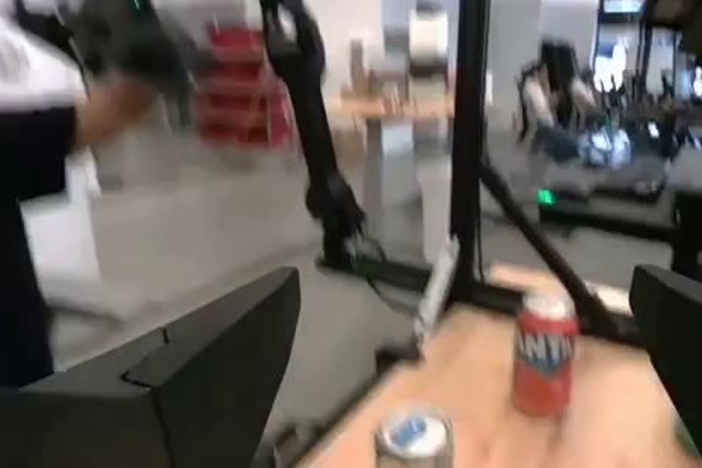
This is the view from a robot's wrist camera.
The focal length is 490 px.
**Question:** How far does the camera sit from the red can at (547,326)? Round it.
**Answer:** 50 centimeters

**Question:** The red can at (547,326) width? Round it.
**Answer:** 6 centimeters

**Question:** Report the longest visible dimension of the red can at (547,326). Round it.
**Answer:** 13 centimeters

